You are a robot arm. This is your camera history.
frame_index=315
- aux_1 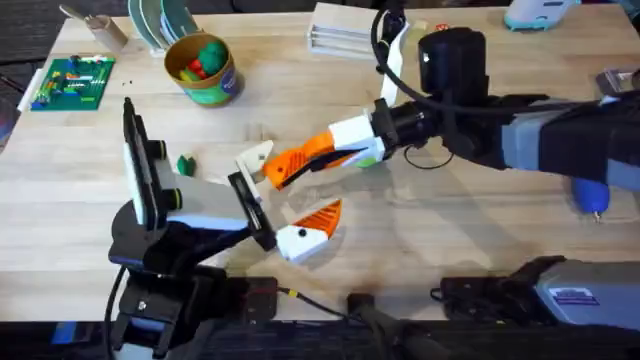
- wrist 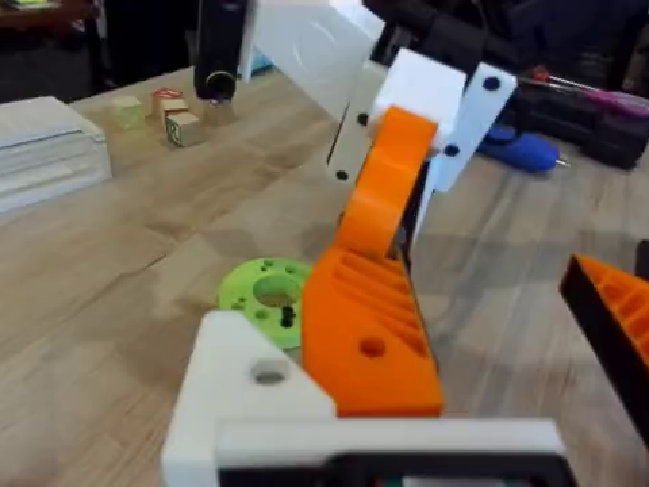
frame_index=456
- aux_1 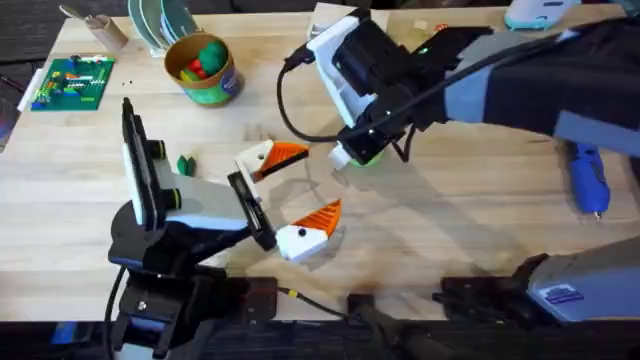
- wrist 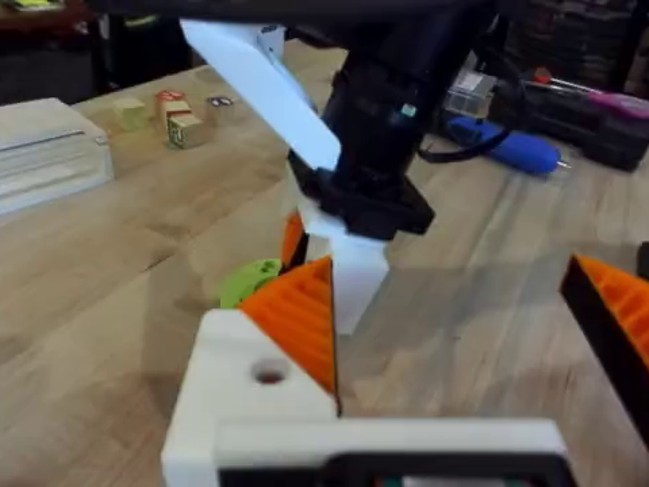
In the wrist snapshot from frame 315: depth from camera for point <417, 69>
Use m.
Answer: 0.202 m
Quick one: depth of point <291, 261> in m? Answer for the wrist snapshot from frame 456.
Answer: 0.336 m
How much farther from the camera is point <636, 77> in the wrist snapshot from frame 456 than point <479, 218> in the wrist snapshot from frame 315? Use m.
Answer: 1.136 m
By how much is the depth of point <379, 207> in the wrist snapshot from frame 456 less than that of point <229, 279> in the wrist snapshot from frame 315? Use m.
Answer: 0.137 m
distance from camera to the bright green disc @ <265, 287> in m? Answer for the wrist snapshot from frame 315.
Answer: 0.400 m
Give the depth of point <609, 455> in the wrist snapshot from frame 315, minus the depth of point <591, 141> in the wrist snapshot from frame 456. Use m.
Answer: -0.377 m
